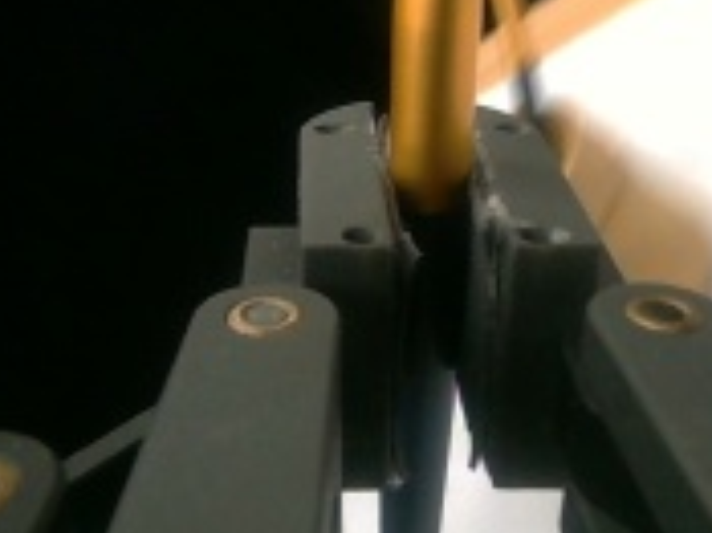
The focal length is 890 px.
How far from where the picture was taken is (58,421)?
3.798 feet

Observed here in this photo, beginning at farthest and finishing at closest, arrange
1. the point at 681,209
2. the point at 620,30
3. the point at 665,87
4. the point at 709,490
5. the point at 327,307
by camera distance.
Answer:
the point at 620,30, the point at 665,87, the point at 681,209, the point at 327,307, the point at 709,490

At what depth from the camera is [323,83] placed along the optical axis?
1.442 metres

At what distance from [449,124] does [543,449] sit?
0.119 feet

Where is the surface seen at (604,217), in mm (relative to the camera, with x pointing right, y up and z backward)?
(71, 14, -254)

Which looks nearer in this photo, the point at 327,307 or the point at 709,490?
the point at 709,490

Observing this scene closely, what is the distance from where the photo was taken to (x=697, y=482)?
0.185 ft

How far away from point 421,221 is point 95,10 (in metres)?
1.271

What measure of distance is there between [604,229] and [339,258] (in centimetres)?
18.8

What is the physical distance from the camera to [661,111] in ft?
1.189

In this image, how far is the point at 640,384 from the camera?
65 millimetres

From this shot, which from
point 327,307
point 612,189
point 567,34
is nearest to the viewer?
point 327,307

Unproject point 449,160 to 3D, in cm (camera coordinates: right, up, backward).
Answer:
(1.1, 1.2, -9.9)

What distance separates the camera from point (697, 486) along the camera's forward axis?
0.056 meters

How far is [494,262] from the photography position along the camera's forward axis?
8.5 centimetres

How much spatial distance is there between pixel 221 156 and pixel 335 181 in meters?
1.259

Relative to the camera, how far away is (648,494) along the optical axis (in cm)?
6.3

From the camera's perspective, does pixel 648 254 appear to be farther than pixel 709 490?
Yes

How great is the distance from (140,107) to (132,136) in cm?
4.6

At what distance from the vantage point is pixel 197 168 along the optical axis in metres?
1.304

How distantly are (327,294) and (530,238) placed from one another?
0.019 metres

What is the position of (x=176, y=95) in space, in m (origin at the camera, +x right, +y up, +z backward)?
(-0.267, 0.256, -1.304)
